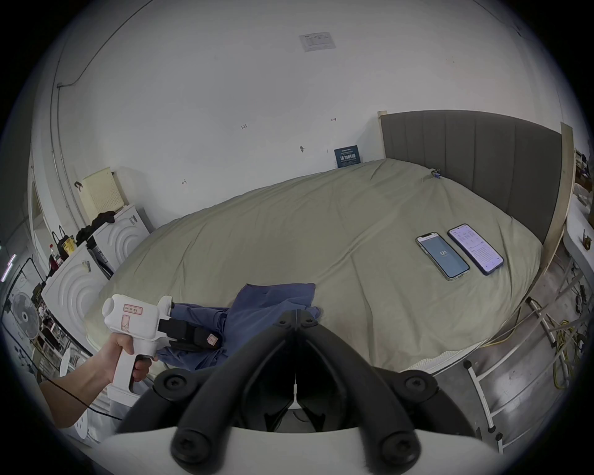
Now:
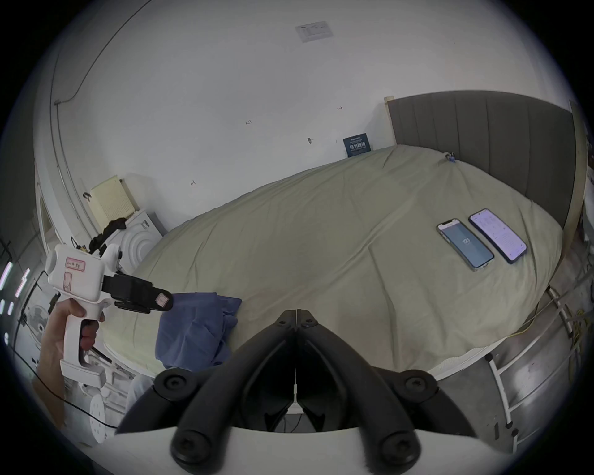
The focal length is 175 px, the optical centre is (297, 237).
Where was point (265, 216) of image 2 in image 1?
[254, 220]
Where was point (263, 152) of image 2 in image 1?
[255, 157]
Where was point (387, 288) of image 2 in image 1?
[365, 292]
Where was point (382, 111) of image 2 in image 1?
[375, 125]
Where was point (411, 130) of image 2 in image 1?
[400, 145]
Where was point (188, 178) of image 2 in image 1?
[179, 177]
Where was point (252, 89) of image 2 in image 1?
[250, 94]
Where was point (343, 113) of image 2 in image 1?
[337, 125]
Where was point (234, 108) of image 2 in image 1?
[231, 110]
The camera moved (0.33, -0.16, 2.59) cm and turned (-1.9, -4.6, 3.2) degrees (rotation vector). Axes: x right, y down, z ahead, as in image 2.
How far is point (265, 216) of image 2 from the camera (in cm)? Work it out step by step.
Match in image 1: (254, 220)
Lens distortion: small
Corrected for the turn = (254, 220) rotated by (1.9, 4.6, -3.2) degrees = (267, 216)
Parallax in x = 267 - 265 = 2 px, too small to triangulate
Estimated depth ~ 69.4 cm
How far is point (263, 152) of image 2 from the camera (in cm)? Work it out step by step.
Match in image 1: (255, 157)
Lens distortion: too large to triangulate
Estimated depth ~ 112.7 cm
